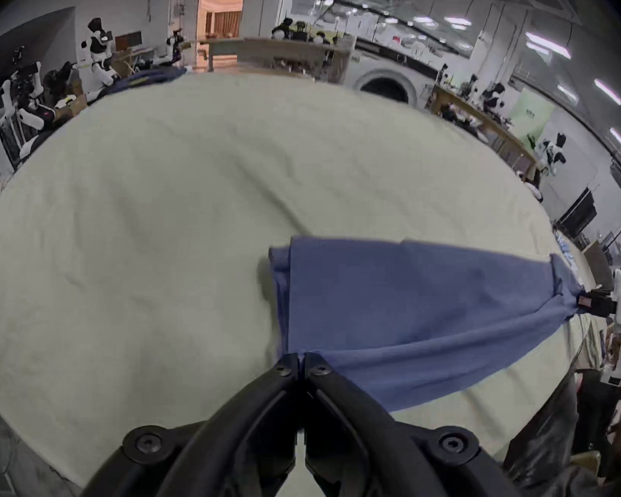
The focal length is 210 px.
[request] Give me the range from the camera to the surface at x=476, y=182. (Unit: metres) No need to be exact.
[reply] 0.41 metres, roughly.
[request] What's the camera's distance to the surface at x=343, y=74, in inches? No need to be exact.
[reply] 40 inches.
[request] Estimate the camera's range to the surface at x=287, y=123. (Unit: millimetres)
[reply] Maybe 332 millimetres.
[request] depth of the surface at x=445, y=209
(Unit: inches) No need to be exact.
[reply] The surface at x=445, y=209 sits about 11 inches away.
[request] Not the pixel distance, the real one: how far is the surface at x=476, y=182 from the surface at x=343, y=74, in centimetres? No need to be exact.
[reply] My estimate is 109 centimetres.
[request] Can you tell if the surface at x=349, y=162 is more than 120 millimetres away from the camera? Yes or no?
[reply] yes
